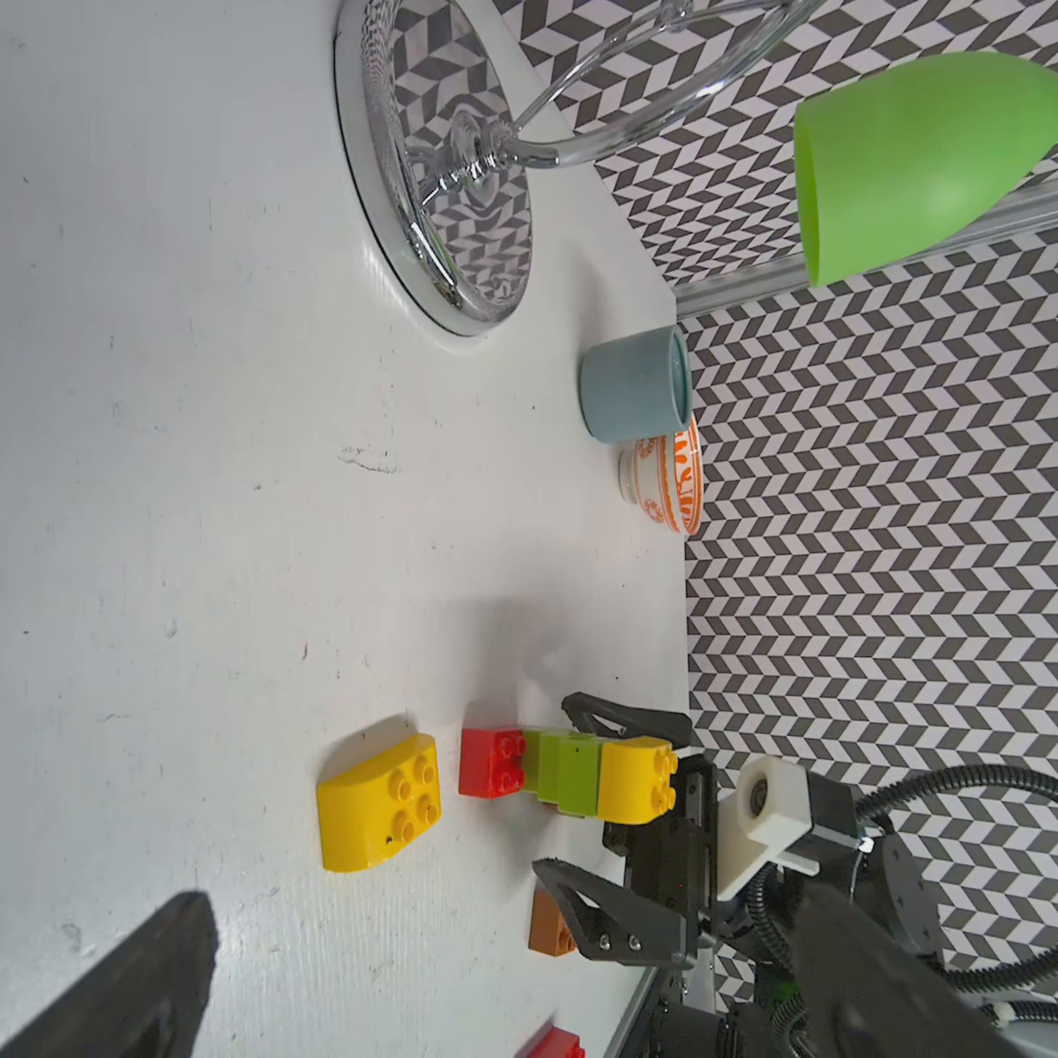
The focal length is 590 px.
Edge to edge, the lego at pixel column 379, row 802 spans four centimetres.
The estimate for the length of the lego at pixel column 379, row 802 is five centimetres.
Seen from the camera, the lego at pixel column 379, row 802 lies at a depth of twenty-four centimetres.
